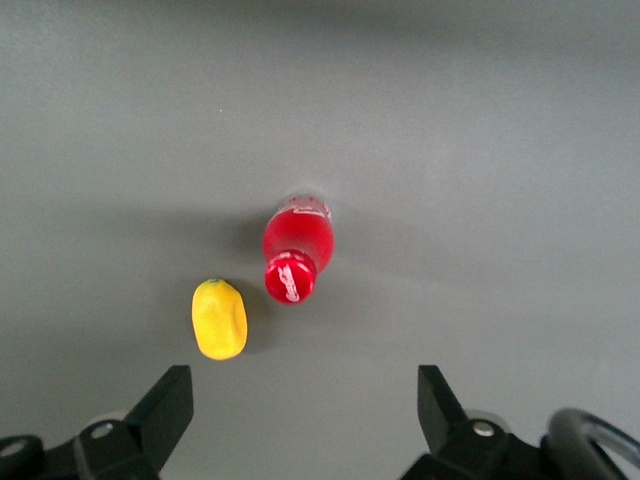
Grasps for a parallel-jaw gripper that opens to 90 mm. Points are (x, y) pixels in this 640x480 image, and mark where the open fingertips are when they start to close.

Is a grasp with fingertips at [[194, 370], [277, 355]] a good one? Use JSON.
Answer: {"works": false, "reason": "misses"}

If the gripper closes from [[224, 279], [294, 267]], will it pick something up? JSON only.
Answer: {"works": false, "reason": "finger_hits_object"}

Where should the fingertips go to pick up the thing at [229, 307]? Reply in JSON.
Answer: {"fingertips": [[183, 291], [261, 333]]}

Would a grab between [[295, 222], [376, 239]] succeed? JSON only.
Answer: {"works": false, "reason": "slips"}

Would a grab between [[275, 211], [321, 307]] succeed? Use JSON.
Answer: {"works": true}

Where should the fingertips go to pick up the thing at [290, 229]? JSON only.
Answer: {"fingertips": [[254, 246], [335, 261]]}

